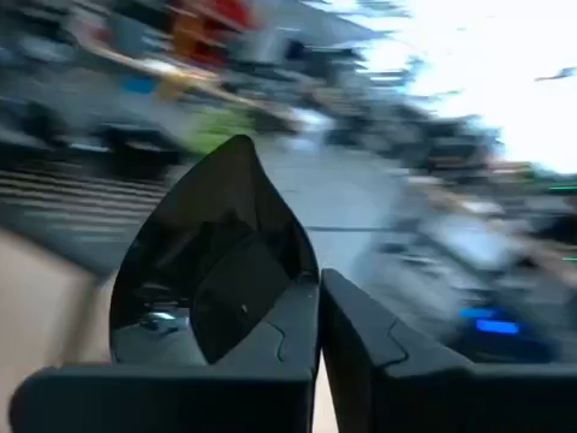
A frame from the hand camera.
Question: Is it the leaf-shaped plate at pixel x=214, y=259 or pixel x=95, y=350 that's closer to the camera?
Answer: the leaf-shaped plate at pixel x=214, y=259

